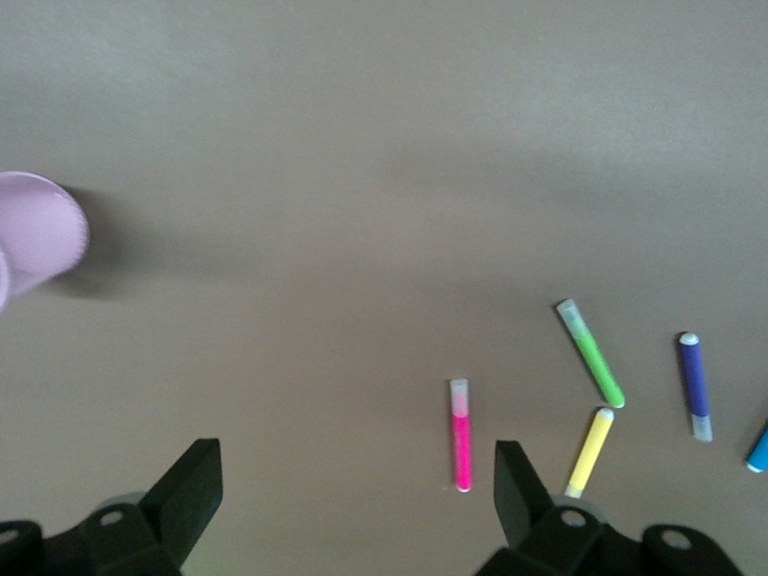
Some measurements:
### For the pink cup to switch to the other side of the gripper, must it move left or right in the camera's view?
Right.

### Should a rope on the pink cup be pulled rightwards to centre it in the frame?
Yes.

